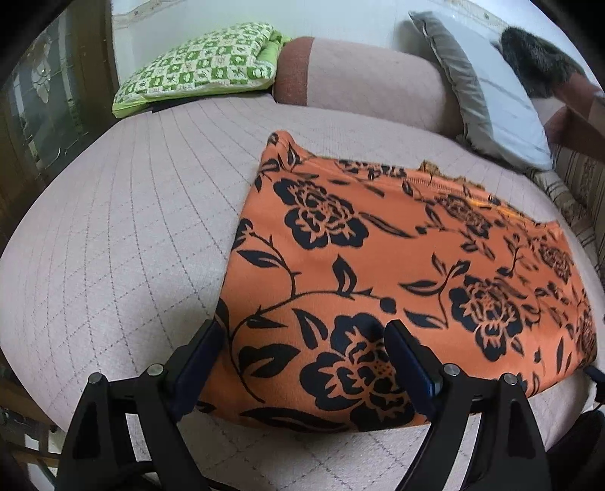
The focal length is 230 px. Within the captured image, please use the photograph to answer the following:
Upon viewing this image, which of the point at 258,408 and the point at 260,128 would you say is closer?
the point at 258,408

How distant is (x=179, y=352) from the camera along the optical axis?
79 millimetres

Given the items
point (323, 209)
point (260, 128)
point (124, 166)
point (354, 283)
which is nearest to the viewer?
point (354, 283)

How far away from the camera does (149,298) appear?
0.14 metres

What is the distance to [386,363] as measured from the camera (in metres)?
0.10

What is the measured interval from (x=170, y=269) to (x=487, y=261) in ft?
0.86

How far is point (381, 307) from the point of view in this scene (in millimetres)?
126

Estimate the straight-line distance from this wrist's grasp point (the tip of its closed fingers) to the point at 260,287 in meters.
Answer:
0.03

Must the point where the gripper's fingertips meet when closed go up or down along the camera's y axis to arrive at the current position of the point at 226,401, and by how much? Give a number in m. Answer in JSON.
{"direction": "down", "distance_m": 0.034}

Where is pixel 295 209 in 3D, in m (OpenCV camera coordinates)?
(-0.004, -0.035, 0.168)

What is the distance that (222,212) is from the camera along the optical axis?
201 millimetres

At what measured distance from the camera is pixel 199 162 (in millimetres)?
263

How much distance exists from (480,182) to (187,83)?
2.152ft

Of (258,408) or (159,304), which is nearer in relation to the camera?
(258,408)

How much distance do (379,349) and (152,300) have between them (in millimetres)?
149

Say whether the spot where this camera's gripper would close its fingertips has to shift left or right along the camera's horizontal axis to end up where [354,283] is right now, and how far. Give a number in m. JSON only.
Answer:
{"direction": "right", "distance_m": 0.032}

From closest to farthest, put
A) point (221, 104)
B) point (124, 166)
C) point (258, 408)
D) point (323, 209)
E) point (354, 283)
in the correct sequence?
point (258, 408) → point (354, 283) → point (323, 209) → point (124, 166) → point (221, 104)

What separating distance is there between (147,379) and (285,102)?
614 millimetres

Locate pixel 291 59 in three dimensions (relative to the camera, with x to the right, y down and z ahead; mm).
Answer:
(-27, -509, 436)

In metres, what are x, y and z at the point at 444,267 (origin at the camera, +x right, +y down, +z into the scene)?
(0.105, 0.008, 0.149)

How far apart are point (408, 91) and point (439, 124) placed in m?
0.12

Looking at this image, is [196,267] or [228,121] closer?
[196,267]

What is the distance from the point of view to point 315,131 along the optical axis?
34.9cm

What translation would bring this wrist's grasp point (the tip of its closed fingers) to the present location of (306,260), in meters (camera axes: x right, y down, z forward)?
(0.003, -0.033, 0.013)

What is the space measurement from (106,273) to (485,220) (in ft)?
1.26

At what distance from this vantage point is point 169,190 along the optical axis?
222mm

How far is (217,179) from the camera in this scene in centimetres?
23.5
